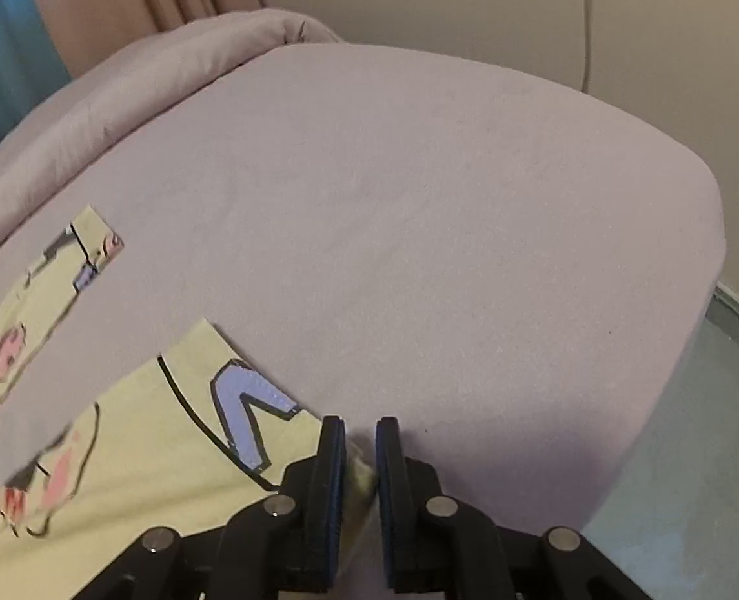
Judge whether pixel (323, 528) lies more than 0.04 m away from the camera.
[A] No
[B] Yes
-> [B]
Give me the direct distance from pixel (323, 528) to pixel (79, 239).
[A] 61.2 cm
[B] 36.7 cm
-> [B]
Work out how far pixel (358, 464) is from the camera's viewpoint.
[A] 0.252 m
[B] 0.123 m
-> [B]
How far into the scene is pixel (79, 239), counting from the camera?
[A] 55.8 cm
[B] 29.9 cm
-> [B]
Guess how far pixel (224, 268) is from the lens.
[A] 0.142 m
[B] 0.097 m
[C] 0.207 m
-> [C]
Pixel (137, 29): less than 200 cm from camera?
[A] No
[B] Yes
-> [B]
